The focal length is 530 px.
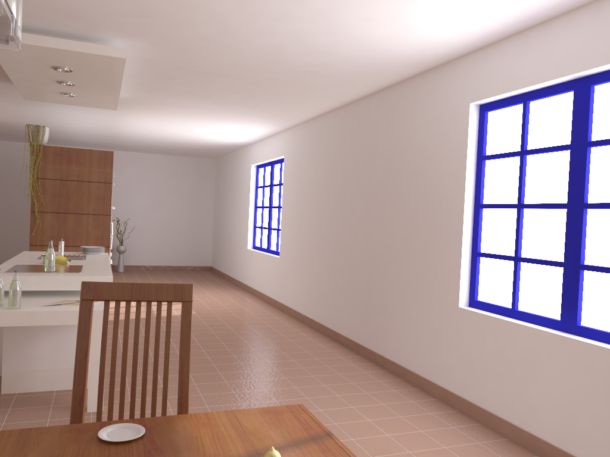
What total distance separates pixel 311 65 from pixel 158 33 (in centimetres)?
120

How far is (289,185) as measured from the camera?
23.5ft

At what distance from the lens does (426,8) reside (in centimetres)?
298

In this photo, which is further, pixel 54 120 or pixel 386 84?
pixel 54 120

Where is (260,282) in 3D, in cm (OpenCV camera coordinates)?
(-70, 84, 826)

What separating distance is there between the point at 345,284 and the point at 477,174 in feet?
6.96

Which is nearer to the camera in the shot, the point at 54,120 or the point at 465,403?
the point at 465,403

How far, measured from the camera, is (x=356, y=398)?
3.81m

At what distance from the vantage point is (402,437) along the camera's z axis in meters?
3.16

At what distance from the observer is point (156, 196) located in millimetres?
11348

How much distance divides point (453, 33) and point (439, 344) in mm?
2172

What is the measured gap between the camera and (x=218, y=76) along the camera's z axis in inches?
184

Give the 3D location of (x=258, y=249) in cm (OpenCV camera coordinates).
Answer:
(-78, 34, 876)

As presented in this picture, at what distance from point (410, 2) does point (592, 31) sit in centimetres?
96

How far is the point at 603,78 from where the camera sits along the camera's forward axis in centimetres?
281

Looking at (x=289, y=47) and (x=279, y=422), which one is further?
(x=289, y=47)

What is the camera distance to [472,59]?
369 centimetres

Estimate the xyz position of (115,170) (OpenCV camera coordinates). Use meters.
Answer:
(-3.96, -1.21, 11.03)

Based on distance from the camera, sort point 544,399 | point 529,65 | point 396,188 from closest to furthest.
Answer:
point 544,399 → point 529,65 → point 396,188

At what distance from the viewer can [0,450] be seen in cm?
117

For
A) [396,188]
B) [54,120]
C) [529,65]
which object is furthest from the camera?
[54,120]

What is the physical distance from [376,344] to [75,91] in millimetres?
3631

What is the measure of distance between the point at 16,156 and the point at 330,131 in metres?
7.42
